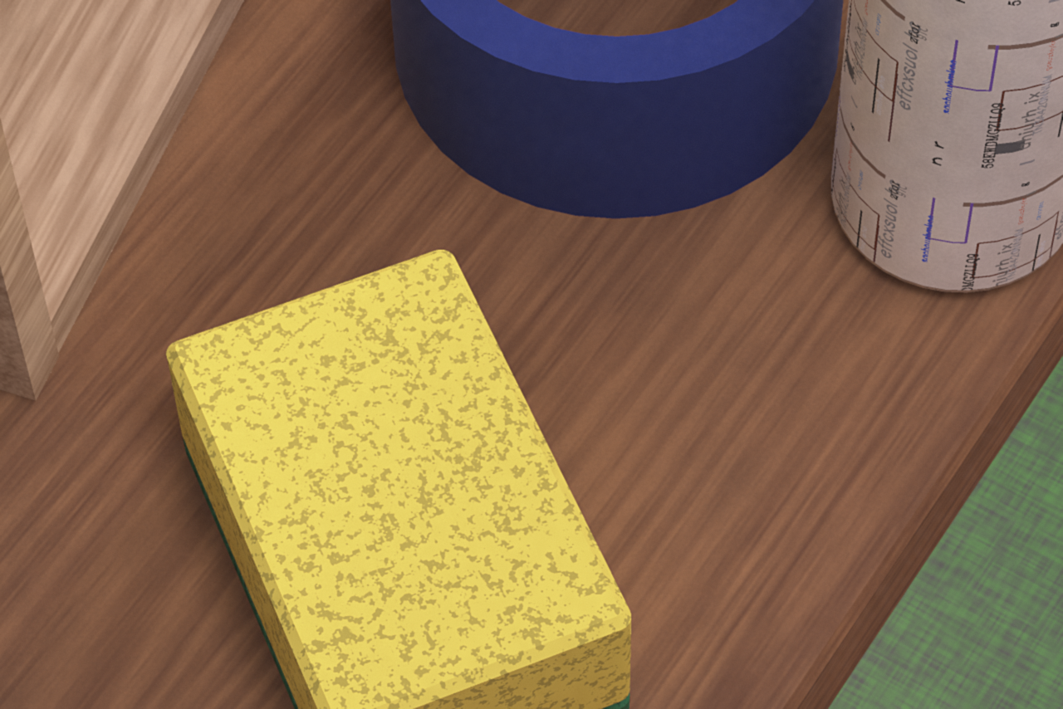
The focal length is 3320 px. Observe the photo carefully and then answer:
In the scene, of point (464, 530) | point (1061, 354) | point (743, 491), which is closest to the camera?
point (464, 530)

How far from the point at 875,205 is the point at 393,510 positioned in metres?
0.128

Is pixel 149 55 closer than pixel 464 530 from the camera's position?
No

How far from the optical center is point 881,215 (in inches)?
27.33

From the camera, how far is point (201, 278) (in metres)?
0.716

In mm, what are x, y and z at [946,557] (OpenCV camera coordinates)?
(207, 101, 1658)

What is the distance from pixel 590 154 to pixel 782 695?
4.91 inches

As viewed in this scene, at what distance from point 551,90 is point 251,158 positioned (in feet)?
0.264

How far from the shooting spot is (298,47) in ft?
2.460

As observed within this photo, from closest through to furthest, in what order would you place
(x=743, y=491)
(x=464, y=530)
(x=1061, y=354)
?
(x=464, y=530) → (x=743, y=491) → (x=1061, y=354)

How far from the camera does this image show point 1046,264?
714 millimetres

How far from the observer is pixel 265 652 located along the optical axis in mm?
666

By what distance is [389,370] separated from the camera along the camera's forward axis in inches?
25.79

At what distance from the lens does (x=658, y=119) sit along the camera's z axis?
69.4cm

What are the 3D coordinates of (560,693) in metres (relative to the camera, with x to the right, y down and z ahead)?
(0.006, 0.065, 0.636)

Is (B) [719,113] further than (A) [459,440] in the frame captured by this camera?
Yes

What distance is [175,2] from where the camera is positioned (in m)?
0.741

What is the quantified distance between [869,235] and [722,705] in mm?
110

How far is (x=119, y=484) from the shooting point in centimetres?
68.8

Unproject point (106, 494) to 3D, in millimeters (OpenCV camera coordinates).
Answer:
(-88, 29, 686)

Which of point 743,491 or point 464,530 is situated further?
point 743,491

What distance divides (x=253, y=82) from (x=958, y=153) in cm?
16.9

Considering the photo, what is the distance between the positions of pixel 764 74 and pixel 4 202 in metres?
0.162
